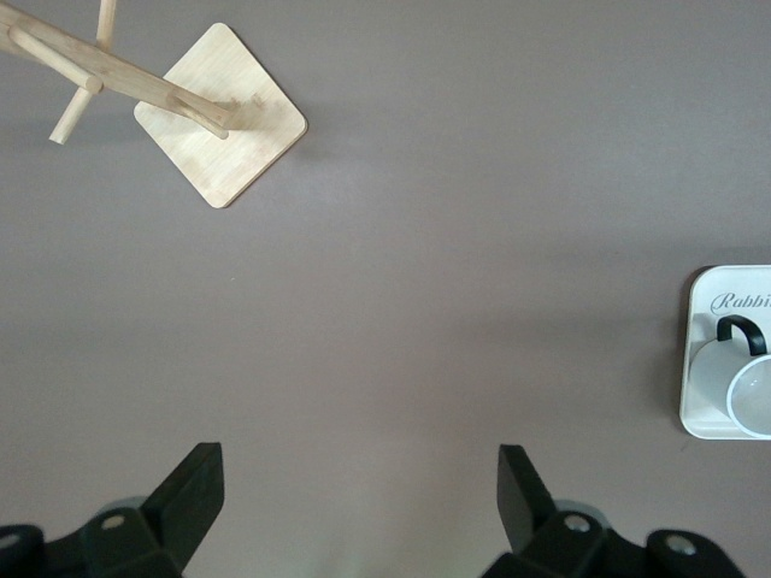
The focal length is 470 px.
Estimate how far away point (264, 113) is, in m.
0.558
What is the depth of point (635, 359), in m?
0.584
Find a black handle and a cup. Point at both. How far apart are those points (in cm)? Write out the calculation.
Black handle: at (753, 343), depth ~ 49.4 cm
Cup: at (729, 367), depth ~ 50.4 cm
Difference in the image plane ~ 3.3 cm
Depth difference = 50.4 - 49.4 = 1.0 cm
Straight-line distance = sqrt(difference in the image plane**2 + depth difference**2) = sqrt(3.3**2 + 1.0**2) = 3.4 cm
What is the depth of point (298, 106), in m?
0.562
